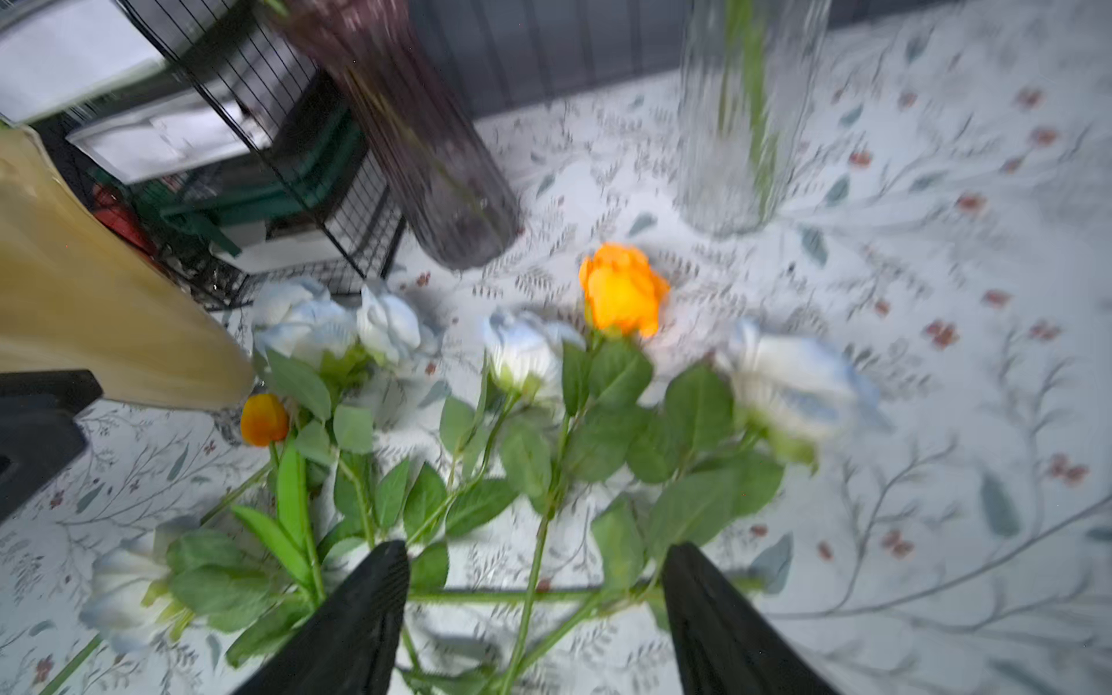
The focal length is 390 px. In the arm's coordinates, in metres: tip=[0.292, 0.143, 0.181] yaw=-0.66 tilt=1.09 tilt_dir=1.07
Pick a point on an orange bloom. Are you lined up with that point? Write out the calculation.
Orange bloom: pixel (623, 288)
Where the gripper would land if lowered vertically: (617, 599)
Offset right in the picture ~ 0.026 m
Offset up in the picture ~ 0.158 m
Picture right, in the arm's axes = (cos(yaw), sin(yaw)) = (cos(-0.66), sin(-0.66)) = (0.790, -0.613)
Picture up, in the arm's axes = (-sin(yaw), cos(yaw)) = (0.613, 0.790)
Move = offset right * picture right + offset up * picture up = 0.026 * (0.790, -0.613) + 0.158 * (0.613, 0.790) = (0.117, 0.109) m
Goal = tip + move = (0.292, 0.143) + (0.117, 0.109) = (0.409, 0.252) m
Distance to move = sqrt(0.117**2 + 0.109**2) = 0.160 m
Lined up (within 0.02 m)? 0.160 >= 0.02, so no
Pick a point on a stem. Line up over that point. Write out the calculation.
Stem: pixel (542, 531)
Where the gripper would land if lowered vertically: (617, 599)
Offset right in the picture ~ -0.038 m
Offset up in the picture ~ 0.031 m
Picture right, in the arm's axes = (cos(yaw), sin(yaw)) = (cos(-0.66), sin(-0.66)) = (0.790, -0.613)
Picture up, in the arm's axes = (-sin(yaw), cos(yaw)) = (0.613, 0.790)
Move = offset right * picture right + offset up * picture up = -0.038 * (0.790, -0.613) + 0.031 * (0.613, 0.790) = (-0.011, 0.048) m
Goal = tip + move = (0.292, 0.143) + (-0.011, 0.048) = (0.281, 0.191) m
Distance to move = sqrt((-0.011)**2 + 0.048**2) = 0.049 m
Already lined up (within 0.02 m)? 0.049 >= 0.02, so no
